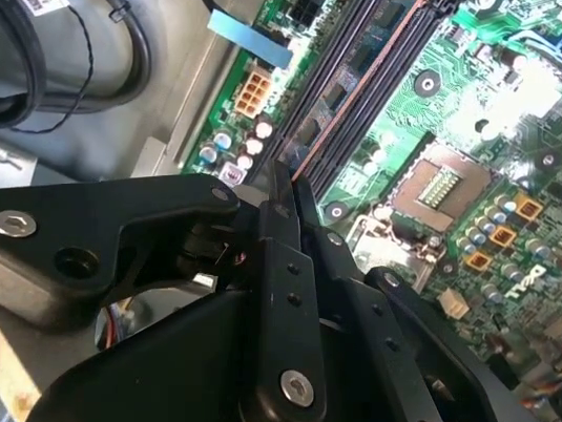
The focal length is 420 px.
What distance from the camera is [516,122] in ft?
0.644

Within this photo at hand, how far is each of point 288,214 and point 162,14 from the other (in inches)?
4.71

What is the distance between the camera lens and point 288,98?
0.183m

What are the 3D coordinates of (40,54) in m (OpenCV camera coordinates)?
(-0.099, -0.065, 0.165)

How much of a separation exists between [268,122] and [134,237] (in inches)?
4.33

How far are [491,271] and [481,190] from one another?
5.6 centimetres

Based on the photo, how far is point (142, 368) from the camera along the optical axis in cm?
6.2

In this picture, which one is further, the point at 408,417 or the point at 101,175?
the point at 101,175

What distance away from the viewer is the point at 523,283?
0.798 ft

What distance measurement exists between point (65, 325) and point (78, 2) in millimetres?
166

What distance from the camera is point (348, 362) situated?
8.3cm

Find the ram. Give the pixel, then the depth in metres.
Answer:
(374, 54), 0.175 metres

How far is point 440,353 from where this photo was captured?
98mm

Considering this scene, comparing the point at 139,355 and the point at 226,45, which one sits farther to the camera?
the point at 226,45

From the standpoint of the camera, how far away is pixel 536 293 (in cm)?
24.7

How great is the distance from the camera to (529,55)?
0.593 feet

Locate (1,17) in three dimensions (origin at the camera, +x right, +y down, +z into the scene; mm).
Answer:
(-105, -73, 149)

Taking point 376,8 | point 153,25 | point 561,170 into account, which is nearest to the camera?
point 376,8
